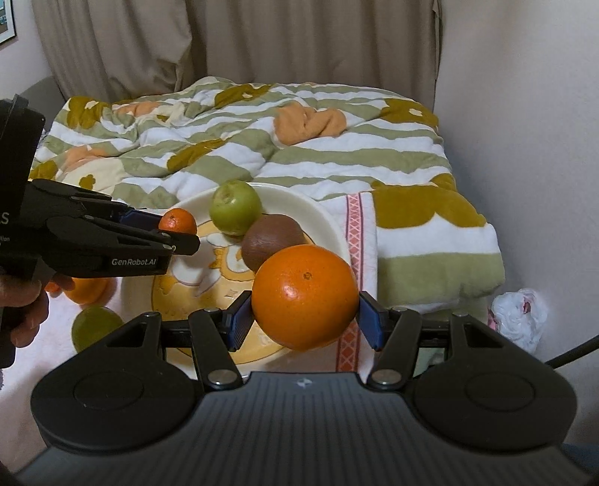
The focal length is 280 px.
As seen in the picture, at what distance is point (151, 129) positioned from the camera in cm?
82.6

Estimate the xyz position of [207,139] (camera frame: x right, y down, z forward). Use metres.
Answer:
(-0.296, -0.288, 0.799)

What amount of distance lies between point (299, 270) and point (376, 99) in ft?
3.27

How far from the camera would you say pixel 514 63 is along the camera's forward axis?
445mm

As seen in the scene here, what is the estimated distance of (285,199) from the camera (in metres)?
0.28

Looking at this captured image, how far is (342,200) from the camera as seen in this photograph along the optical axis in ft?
1.09

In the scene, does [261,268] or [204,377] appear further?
[261,268]

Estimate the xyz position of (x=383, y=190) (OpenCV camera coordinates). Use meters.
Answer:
(0.146, -0.076, 0.491)

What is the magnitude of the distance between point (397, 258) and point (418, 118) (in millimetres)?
662

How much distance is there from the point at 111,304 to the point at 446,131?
3.840 feet

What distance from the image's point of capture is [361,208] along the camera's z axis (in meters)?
0.31

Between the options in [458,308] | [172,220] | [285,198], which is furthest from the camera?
[458,308]

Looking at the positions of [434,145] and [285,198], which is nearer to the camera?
[285,198]

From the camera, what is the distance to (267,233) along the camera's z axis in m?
0.23

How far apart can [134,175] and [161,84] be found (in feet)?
2.59

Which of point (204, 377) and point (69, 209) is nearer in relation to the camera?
point (204, 377)

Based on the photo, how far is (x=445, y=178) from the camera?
1.775 ft

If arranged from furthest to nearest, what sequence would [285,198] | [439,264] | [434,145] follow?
1. [434,145]
2. [439,264]
3. [285,198]

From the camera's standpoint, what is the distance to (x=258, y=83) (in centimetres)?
117.1

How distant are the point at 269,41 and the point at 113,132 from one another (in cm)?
79.5

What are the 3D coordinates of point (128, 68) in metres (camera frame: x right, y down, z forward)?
(-0.892, -0.837, 1.033)

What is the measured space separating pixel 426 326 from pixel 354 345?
117 millimetres

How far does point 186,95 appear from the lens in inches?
40.98
